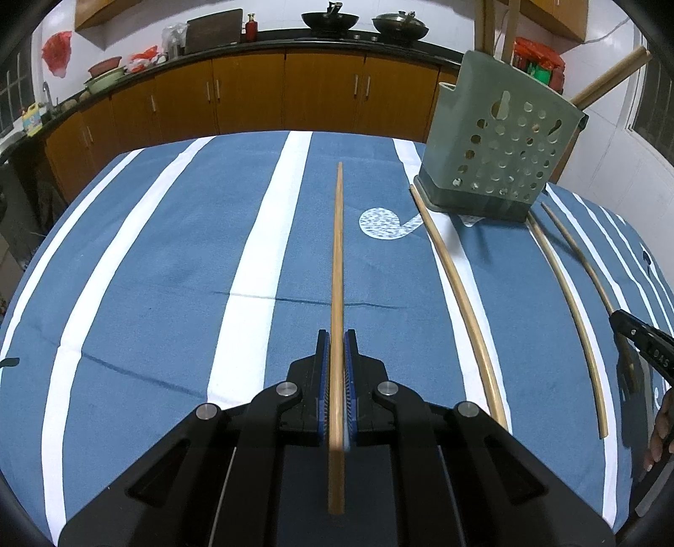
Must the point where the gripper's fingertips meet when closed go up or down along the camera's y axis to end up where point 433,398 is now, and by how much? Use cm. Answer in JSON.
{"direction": "down", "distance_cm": 3.0}

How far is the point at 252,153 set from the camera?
0.259m

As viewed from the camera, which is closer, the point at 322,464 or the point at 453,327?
the point at 322,464

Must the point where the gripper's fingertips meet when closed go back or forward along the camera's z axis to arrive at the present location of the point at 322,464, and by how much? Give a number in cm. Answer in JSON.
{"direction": "back", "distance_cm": 3.6}

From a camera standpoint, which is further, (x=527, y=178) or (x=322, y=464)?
(x=527, y=178)

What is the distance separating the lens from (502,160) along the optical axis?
175mm

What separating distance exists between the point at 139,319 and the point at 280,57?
1354 millimetres

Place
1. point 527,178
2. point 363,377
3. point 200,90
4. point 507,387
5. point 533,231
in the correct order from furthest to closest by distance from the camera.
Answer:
point 200,90 > point 533,231 > point 527,178 > point 507,387 > point 363,377

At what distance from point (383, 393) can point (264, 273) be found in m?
0.110

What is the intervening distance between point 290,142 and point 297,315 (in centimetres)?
22.9

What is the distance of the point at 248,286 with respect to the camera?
0.501 feet

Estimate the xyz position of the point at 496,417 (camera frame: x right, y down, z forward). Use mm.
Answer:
(87, 78, 106)

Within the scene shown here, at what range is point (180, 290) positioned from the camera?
0.478 feet

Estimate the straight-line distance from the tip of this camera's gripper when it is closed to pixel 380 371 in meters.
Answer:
0.043

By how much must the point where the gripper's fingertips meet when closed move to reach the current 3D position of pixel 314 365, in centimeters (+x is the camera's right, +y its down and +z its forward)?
(-0.8, -0.1, -3.8)

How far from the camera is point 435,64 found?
0.929 meters

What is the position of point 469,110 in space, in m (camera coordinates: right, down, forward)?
(0.096, -0.118, 0.142)

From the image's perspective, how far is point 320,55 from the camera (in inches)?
36.54

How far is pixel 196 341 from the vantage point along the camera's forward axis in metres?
0.127

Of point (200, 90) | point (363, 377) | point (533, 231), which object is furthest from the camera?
point (200, 90)

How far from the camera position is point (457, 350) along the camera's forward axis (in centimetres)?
13.6

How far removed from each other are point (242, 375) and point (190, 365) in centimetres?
3.1

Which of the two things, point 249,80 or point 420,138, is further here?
point 420,138

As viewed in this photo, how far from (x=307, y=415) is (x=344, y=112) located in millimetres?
1428

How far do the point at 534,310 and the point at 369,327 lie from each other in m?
0.135

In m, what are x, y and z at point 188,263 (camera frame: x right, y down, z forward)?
(-0.102, -0.007, 0.160)

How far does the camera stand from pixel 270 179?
22.8cm
